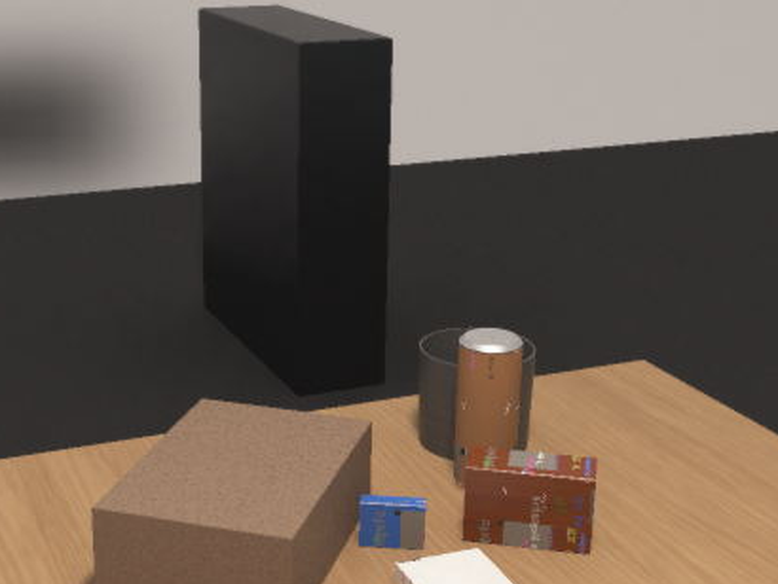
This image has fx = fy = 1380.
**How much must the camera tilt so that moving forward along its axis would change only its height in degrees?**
Roughly 72 degrees

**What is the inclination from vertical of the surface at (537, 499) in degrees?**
Roughly 0 degrees

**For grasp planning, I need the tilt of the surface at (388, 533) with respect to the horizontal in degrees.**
Roughly 90 degrees

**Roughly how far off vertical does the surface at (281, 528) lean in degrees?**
Roughly 88 degrees

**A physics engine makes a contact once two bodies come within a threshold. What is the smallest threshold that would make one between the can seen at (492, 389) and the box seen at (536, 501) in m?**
Roughly 0.043 m

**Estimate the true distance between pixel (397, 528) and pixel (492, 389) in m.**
Roughly 0.148 m

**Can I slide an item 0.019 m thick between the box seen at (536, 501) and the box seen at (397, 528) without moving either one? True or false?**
True

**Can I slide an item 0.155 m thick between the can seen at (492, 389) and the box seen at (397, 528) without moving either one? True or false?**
False

